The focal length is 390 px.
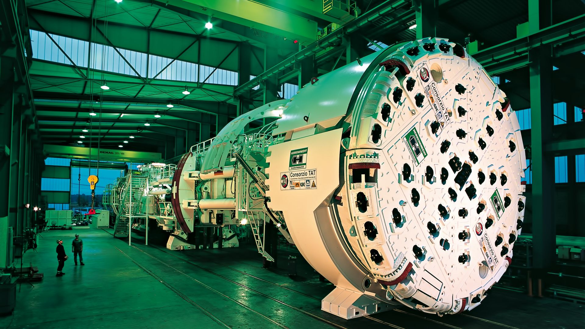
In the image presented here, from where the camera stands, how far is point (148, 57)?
2398cm

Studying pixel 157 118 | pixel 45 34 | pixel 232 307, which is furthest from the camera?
pixel 157 118

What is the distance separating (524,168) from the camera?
27.9 ft

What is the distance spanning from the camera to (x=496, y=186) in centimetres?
784

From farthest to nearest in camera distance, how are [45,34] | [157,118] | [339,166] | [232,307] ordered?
[157,118]
[45,34]
[232,307]
[339,166]

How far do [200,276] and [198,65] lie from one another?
1678 cm

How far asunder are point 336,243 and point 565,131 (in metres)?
22.4

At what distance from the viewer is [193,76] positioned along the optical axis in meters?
25.6

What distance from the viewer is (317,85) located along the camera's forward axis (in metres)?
8.30

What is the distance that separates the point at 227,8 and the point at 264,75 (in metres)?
7.97

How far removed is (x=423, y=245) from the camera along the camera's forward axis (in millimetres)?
6582

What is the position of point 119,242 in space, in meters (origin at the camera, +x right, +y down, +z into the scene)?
(-11.00, 4.99, 24.50)

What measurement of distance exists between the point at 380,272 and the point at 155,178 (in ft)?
63.6

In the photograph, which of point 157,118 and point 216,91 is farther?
point 157,118

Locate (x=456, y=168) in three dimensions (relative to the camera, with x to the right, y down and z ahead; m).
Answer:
(3.08, 0.08, 7.25)

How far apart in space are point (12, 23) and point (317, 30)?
11950mm

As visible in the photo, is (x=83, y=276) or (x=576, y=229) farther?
(x=576, y=229)

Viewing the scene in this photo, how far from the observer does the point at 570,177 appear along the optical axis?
25969 mm

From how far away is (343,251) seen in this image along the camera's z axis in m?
7.16

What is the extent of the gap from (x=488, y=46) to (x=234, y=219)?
47.8ft

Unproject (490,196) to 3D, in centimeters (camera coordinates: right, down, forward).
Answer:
(393, 63, 767)

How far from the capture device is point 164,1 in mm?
15414

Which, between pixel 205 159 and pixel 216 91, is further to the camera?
pixel 216 91
